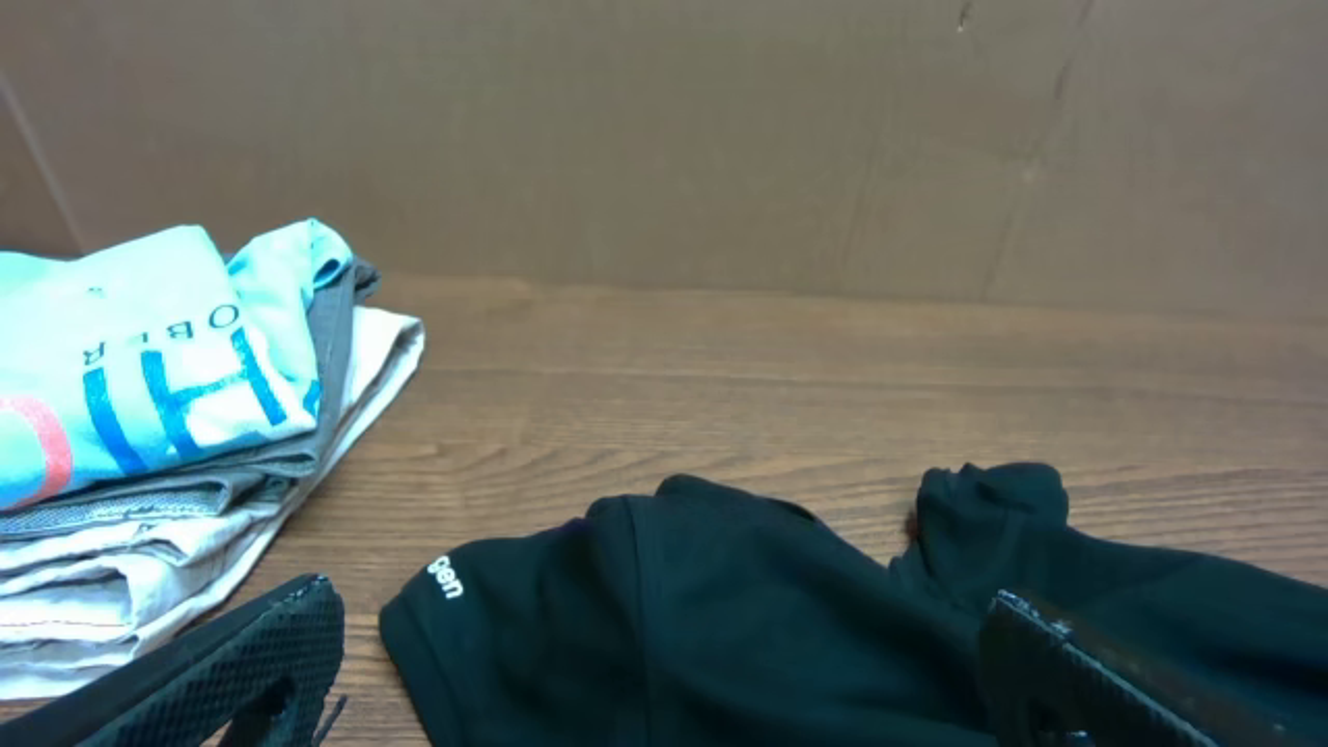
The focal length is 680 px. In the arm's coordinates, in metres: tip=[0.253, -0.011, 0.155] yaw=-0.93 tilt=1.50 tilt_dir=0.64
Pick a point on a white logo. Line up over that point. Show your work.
White logo: pixel (440, 567)
Going straight down, the gripper lands: below the picture
Error right in the picture ~ -0.080 m
Error up in the picture ~ 0.136 m
Picture right, in the arm's axes = (cos(yaw), sin(yaw)) = (cos(-0.93), sin(-0.93)) = (0.598, -0.802)
Picture up, in the arm's axes = (-sin(yaw), cos(yaw)) = (0.802, 0.598)
Move = error right * picture right + error up * picture up = -0.080 * (0.598, -0.802) + 0.136 * (0.802, 0.598) = (0.061, 0.145) m
Goal = tip + move = (0.253, -0.011) + (0.061, 0.145) = (0.314, 0.134) m
Distance to move = sqrt(0.061**2 + 0.145**2) = 0.157 m
Lined up before the move (within 0.02 m)? 0.157 >= 0.02, so no
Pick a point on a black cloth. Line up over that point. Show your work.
Black cloth: pixel (685, 621)
Going straight down, the gripper lands: below the picture
Error right in the picture ~ 0.016 m
Error up in the picture ~ 0.080 m
Picture right, in the arm's axes = (cos(yaw), sin(yaw)) = (cos(-0.93), sin(-0.93)) = (0.598, -0.802)
Picture up, in the arm's axes = (-sin(yaw), cos(yaw)) = (0.802, 0.598)
Move = error right * picture right + error up * picture up = 0.016 * (0.598, -0.802) + 0.080 * (0.802, 0.598) = (0.074, 0.035) m
Goal = tip + move = (0.253, -0.011) + (0.074, 0.035) = (0.327, 0.024) m
Distance to move = sqrt(0.074**2 + 0.035**2) = 0.082 m
Lined up before the move (within 0.02 m)? 0.082 >= 0.02, so no
